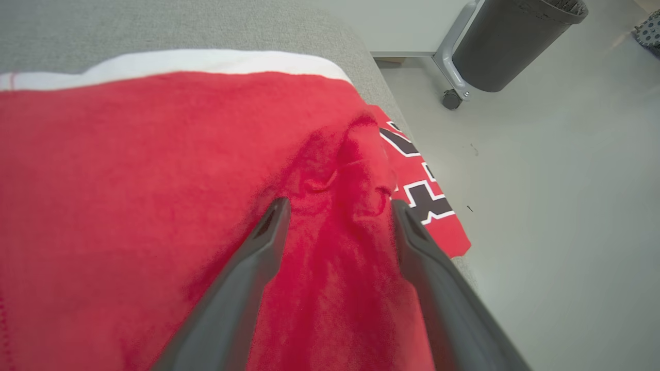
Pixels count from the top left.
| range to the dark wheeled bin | 77.1 centimeters |
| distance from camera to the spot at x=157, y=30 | 20.4 centimeters |
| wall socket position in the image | Can't see any wall socket |
